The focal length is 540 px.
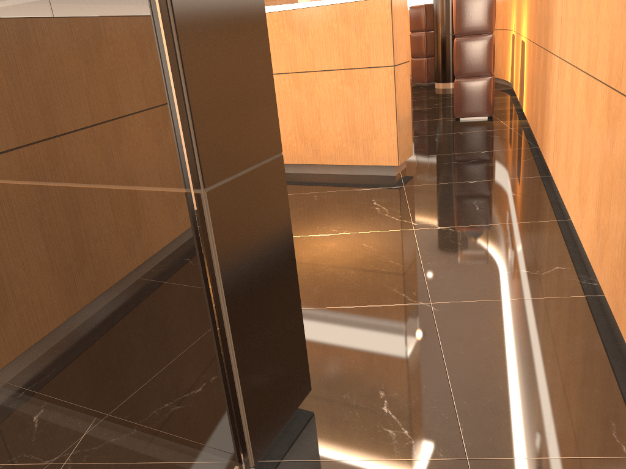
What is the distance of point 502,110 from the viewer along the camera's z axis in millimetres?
7266

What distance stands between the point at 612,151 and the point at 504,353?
92 centimetres

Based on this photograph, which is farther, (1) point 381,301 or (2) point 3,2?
(1) point 381,301

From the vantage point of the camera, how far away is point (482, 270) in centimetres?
287

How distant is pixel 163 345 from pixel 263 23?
0.91m

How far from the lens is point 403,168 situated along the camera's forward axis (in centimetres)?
496

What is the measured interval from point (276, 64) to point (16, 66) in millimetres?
4207

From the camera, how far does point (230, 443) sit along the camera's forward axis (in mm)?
1562

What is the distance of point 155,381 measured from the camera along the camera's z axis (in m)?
1.19

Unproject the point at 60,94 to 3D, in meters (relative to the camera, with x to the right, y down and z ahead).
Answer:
(-0.43, -0.24, 0.91)

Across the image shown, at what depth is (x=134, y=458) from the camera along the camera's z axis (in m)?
1.12

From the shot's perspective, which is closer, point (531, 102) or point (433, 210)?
point (433, 210)

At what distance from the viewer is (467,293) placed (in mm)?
2648

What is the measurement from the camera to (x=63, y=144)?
0.92 metres

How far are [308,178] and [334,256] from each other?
73.5 inches

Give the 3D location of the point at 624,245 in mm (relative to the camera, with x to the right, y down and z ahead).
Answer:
(1145, 42, 1993)

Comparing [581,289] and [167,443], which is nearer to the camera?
[167,443]

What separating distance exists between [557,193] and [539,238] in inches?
35.4

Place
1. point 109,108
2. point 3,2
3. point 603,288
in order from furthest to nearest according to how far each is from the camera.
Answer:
point 603,288 > point 109,108 > point 3,2

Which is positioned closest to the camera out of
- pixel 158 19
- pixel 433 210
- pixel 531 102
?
pixel 158 19

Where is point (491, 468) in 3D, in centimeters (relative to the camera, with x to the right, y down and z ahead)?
(53, 70, 162)

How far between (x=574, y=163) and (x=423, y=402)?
1834 mm

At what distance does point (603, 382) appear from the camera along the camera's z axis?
1.94 m
